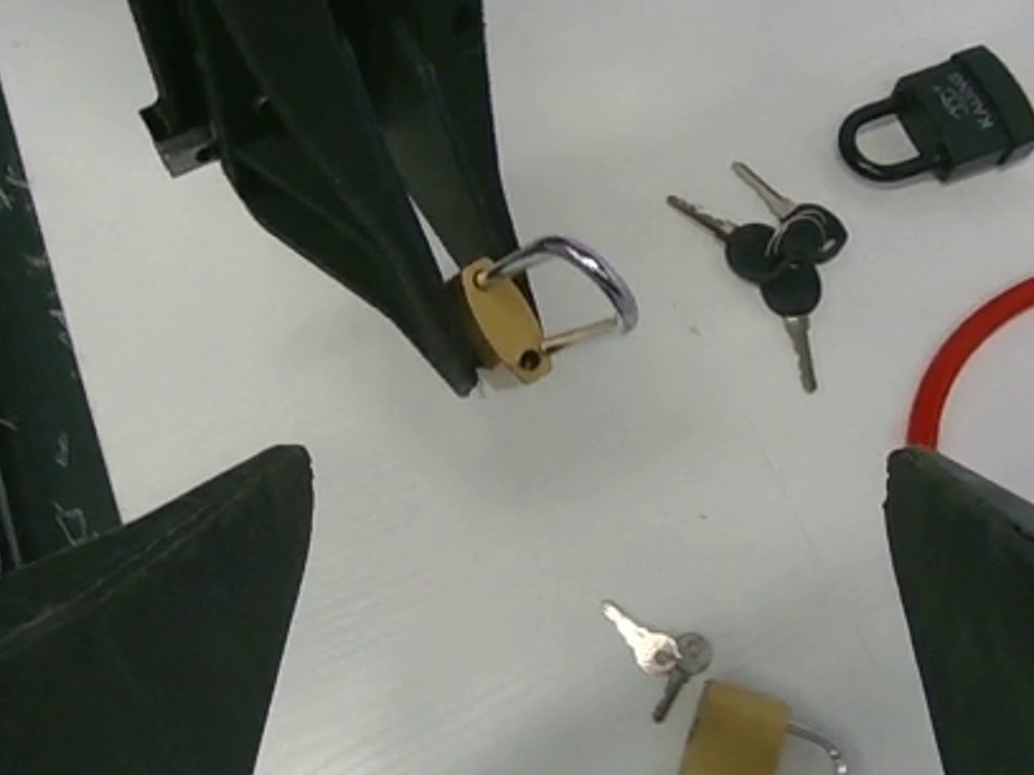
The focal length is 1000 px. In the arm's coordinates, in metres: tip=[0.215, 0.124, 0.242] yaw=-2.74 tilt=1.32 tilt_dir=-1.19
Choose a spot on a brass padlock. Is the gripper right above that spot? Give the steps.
Brass padlock: pixel (738, 733)
Spot straight below the gripper: (551, 676)
Offset right in the image: about 0.065 m
Offset up in the image: about -0.020 m
Image right, in the arm's axes = (cos(yaw), sin(yaw)) = (cos(-2.74), sin(-2.74)) = (-0.920, -0.391)
Image up, in the arm's axes = (-sin(yaw), cos(yaw)) = (0.391, -0.920)
Move = offset right * image right + offset up * image up = 0.065 * (-0.920, -0.391) + (-0.020) * (0.391, -0.920) = (-0.068, -0.007) m
Goal = tip + move = (0.215, 0.124) + (-0.068, -0.007) = (0.147, 0.117) m
Distance to move = sqrt((-0.068)^2 + (-0.007)^2) = 0.068 m
Lined up (within 0.02 m)? 0.068 >= 0.02, so no
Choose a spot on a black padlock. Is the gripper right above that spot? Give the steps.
Black padlock: pixel (964, 110)
Spot straight below the gripper: (551, 676)
Offset right in the image: about 0.181 m
Offset up in the image: about 0.244 m
Image right, in the arm's axes = (cos(yaw), sin(yaw)) = (cos(-2.74), sin(-2.74)) = (-0.920, -0.391)
Image up, in the arm's axes = (-sin(yaw), cos(yaw)) = (0.391, -0.920)
Move = offset right * image right + offset up * image up = 0.181 * (-0.920, -0.391) + 0.244 * (0.391, -0.920) = (-0.071, -0.295) m
Goal = tip + move = (0.215, 0.124) + (-0.071, -0.295) = (0.144, -0.171) m
Distance to move = sqrt((-0.071)^2 + (-0.295)^2) = 0.303 m
Lined up (within 0.02 m)? 0.303 >= 0.02, so no
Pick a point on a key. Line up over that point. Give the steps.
Key: pixel (793, 288)
Spot straight below the gripper: (551, 676)
Offset right in the image: about 0.099 m
Offset up in the image: about 0.160 m
Image right, in the arm's axes = (cos(yaw), sin(yaw)) = (cos(-2.74), sin(-2.74)) = (-0.920, -0.391)
Image up, in the arm's axes = (-sin(yaw), cos(yaw)) = (0.391, -0.920)
Move = offset right * image right + offset up * image up = 0.099 * (-0.920, -0.391) + 0.160 * (0.391, -0.920) = (-0.029, -0.186) m
Goal = tip + move = (0.215, 0.124) + (-0.029, -0.186) = (0.186, -0.062) m
Distance to move = sqrt((-0.029)^2 + (-0.186)^2) = 0.188 m
Lined up to begin with (within 0.02 m)? 0.188 >= 0.02, so no
